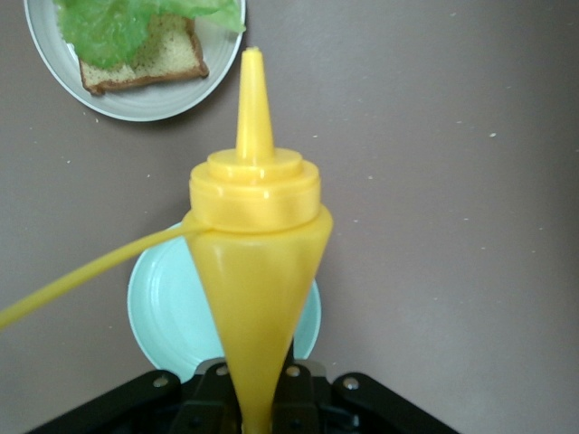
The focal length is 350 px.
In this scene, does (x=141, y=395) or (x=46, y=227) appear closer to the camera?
(x=141, y=395)

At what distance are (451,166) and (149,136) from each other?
1.006ft

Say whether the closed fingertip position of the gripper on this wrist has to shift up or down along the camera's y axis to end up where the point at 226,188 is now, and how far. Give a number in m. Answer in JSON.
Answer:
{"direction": "up", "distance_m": 0.068}

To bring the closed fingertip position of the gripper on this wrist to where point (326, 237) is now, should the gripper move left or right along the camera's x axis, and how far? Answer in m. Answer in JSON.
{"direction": "right", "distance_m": 0.021}

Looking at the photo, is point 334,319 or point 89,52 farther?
point 334,319

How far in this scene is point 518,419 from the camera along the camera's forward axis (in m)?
0.394

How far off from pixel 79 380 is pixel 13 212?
0.204 meters

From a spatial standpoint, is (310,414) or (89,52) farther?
(89,52)

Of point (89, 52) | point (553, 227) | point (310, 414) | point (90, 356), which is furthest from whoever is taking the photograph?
point (90, 356)

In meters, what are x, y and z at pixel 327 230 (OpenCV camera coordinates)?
(0.011, 0.003, 0.106)

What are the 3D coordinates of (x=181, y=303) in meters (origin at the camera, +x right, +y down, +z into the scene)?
(-0.119, 0.092, 0.378)

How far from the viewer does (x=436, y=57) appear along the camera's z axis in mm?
332

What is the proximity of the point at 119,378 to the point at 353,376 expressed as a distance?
390 millimetres

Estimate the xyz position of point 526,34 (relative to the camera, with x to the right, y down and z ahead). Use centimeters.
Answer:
(22.1, -17.3, 32.6)

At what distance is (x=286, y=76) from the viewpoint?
13.38 inches

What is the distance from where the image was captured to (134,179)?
363mm

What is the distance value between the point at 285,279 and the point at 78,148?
0.355m

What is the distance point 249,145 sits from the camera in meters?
0.094

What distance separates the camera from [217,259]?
0.301ft

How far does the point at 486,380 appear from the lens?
1.270 feet

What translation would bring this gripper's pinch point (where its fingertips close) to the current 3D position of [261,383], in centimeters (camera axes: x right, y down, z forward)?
(0.2, -0.9, -5.8)

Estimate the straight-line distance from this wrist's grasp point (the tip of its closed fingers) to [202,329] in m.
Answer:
0.243

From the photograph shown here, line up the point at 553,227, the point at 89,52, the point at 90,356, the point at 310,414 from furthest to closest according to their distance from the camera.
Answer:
the point at 90,356
the point at 553,227
the point at 89,52
the point at 310,414

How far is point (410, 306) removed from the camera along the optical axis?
0.376 meters

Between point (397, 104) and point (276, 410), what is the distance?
0.316m

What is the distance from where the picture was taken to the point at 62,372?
15.91 inches

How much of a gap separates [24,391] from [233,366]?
45.5 cm
